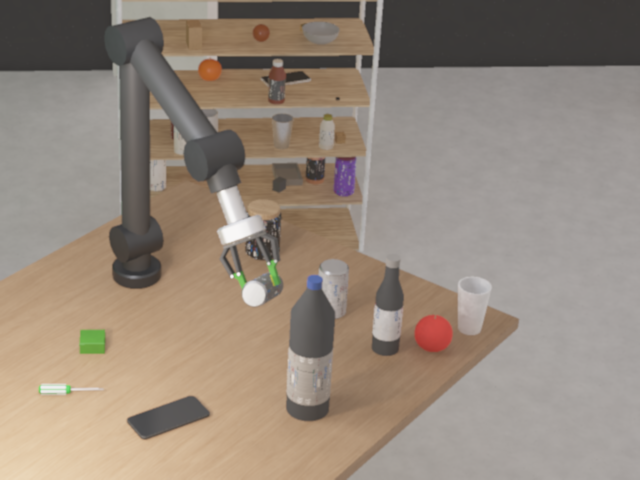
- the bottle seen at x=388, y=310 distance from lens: 3.00 m
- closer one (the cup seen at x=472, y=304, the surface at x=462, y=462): the cup seen at x=472, y=304
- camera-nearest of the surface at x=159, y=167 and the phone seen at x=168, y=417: the phone seen at x=168, y=417
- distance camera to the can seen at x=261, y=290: 2.80 m
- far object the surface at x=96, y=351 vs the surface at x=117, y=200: the surface at x=117, y=200
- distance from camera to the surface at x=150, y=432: 2.78 m
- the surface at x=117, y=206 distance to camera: 5.08 m
